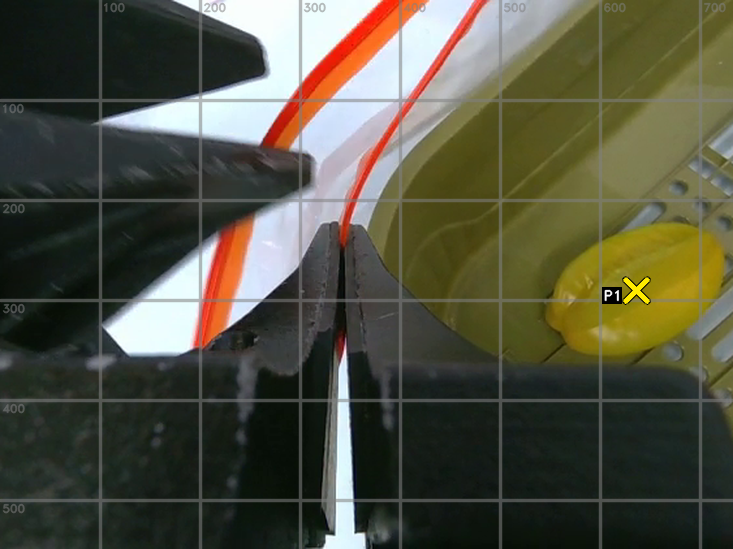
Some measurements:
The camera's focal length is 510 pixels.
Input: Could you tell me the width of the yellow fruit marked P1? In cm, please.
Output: 6 cm
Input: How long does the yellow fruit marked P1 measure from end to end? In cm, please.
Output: 9 cm
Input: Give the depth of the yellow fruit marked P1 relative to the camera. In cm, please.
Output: 24 cm
